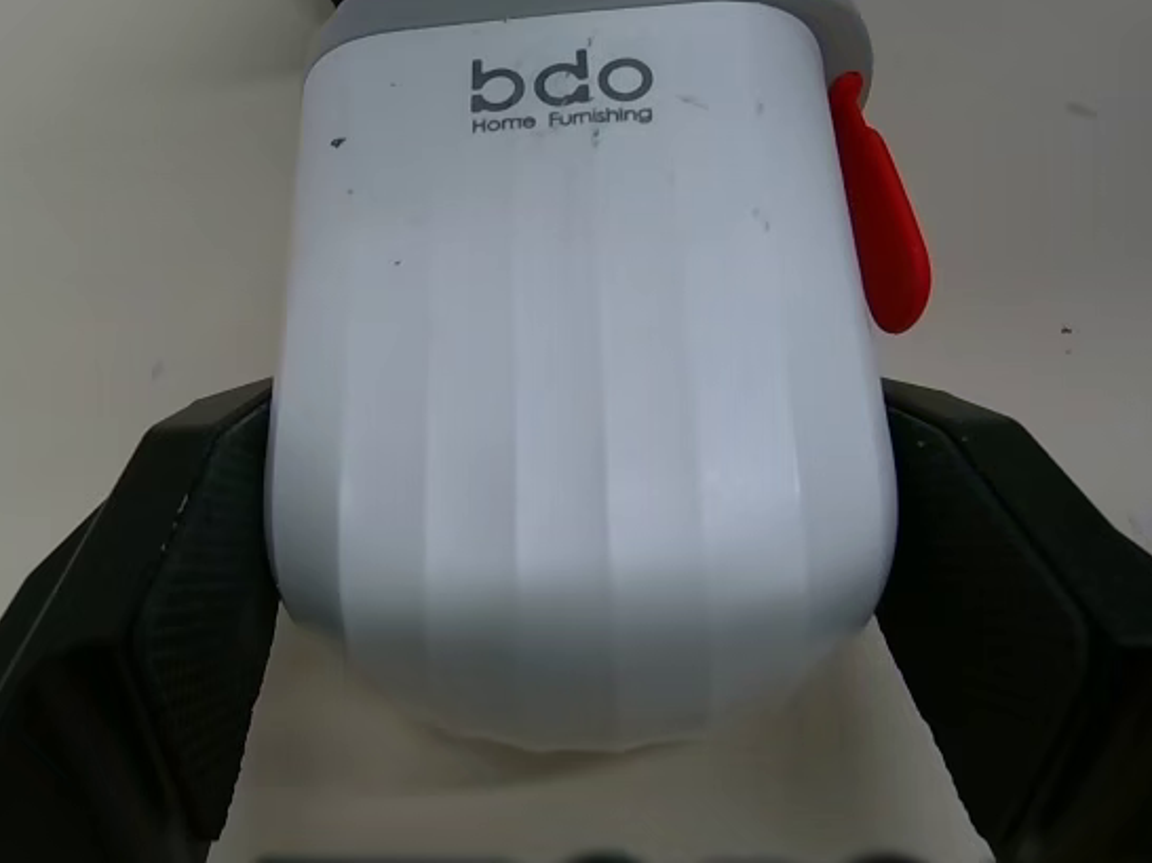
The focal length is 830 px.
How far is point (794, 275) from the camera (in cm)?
7.9
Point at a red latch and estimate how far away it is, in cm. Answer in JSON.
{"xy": [891, 245], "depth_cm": 10.1}
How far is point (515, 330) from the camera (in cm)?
7.7
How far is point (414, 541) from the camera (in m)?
0.071
